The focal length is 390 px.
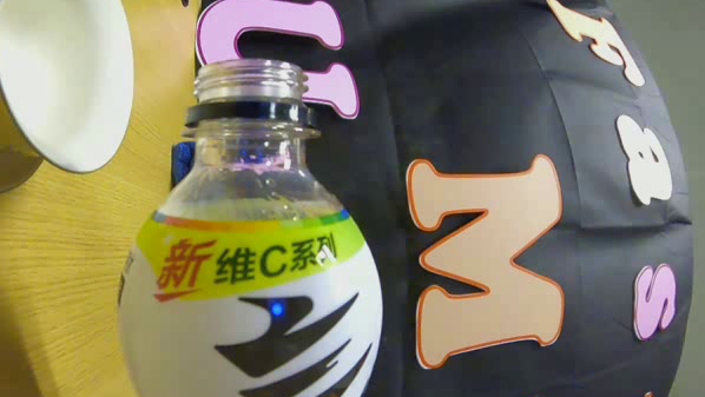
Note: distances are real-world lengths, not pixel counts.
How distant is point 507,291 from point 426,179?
27.8 cm

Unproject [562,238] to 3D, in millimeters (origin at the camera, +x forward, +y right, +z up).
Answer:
(700, 447, -77)

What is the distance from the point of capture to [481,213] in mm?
670

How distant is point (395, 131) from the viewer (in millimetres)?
682

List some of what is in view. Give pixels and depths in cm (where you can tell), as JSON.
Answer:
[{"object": "teacup", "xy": [37, 70]}, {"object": "bottle", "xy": [254, 336], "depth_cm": 5.7}]

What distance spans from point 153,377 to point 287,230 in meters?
0.04

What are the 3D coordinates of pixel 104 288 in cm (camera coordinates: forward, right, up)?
(22.3, -17.8, -7.2)

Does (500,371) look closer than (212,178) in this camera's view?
No

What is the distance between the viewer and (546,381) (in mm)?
627

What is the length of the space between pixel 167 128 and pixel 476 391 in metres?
0.71

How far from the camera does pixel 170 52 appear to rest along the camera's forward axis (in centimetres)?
45.7

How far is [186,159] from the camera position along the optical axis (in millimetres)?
411

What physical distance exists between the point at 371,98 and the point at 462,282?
0.41 m

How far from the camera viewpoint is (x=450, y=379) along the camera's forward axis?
0.59 meters

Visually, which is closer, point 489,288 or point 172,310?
point 172,310

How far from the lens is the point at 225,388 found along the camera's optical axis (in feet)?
0.18

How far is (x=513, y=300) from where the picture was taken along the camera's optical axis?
646 millimetres

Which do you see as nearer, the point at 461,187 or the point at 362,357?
the point at 362,357
